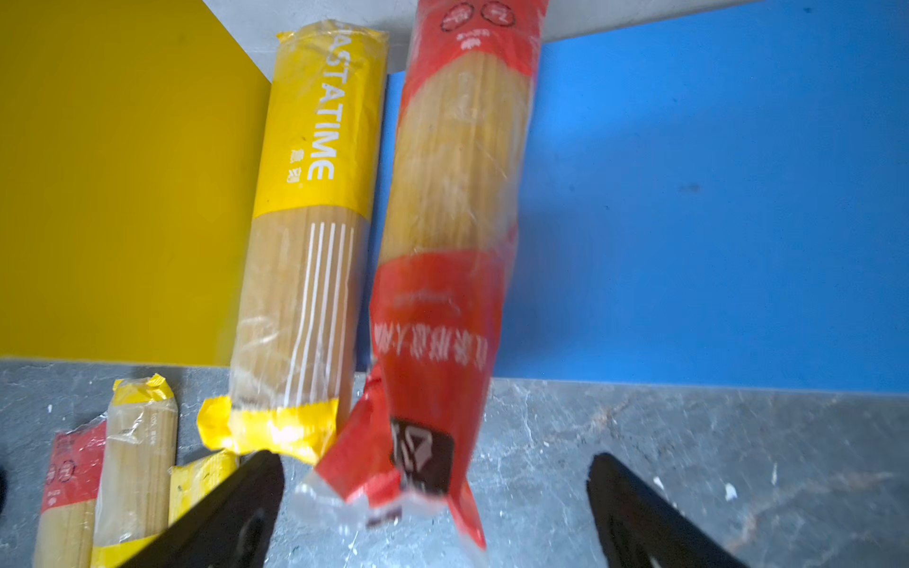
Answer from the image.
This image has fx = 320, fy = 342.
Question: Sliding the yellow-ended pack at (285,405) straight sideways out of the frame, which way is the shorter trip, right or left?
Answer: Left

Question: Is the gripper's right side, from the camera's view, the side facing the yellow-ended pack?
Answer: No

